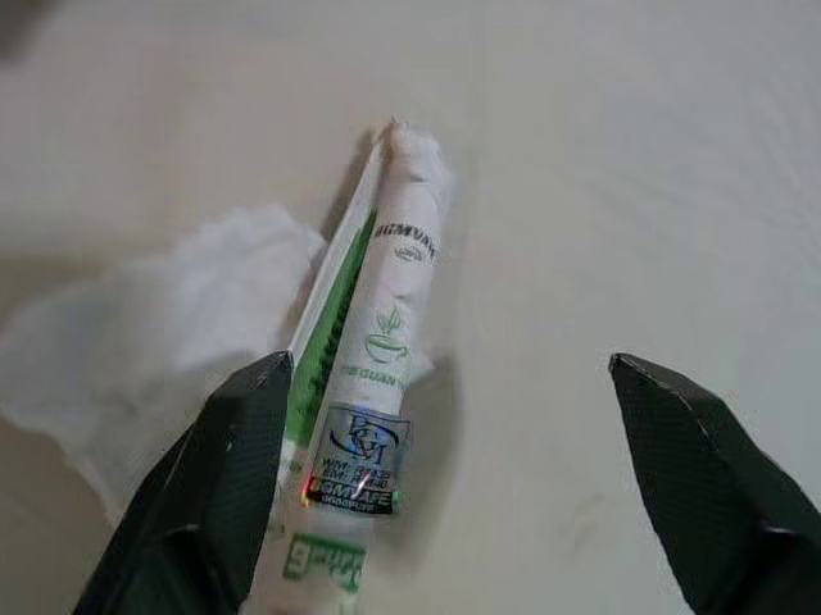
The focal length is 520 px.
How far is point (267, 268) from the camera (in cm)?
13.5
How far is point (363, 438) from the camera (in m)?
0.119
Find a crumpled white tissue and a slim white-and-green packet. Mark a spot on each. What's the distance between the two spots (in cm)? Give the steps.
Crumpled white tissue: at (141, 347), depth ~ 11.1 cm
Slim white-and-green packet: at (384, 335), depth ~ 13.0 cm
Difference across the image ~ 5.1 cm
Depth difference = 13.0 - 11.1 = 1.9 cm
Distance = sqrt(difference across the image**2 + depth difference**2) = sqrt(5.1**2 + 1.9**2) = 5.4 cm
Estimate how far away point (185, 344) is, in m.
0.117
